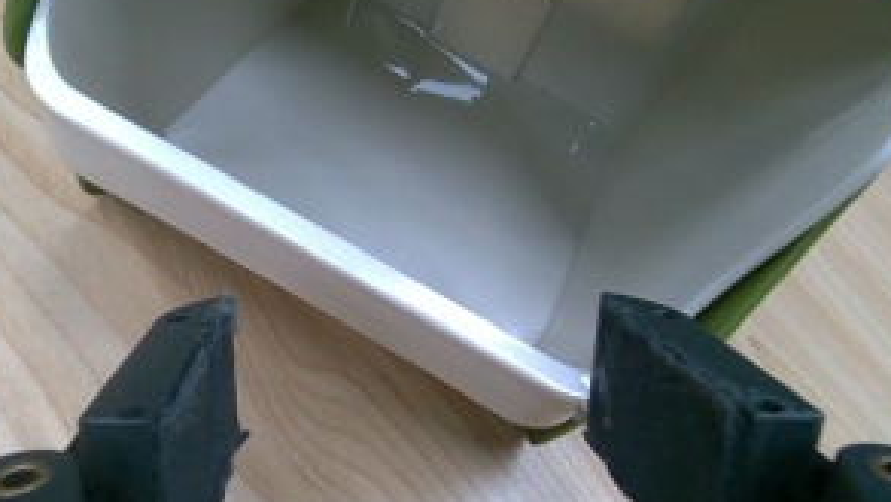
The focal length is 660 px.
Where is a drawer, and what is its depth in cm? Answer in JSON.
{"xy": [399, 187], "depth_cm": 21.3}
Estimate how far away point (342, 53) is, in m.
0.237
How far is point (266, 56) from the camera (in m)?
0.228
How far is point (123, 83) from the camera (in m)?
0.175
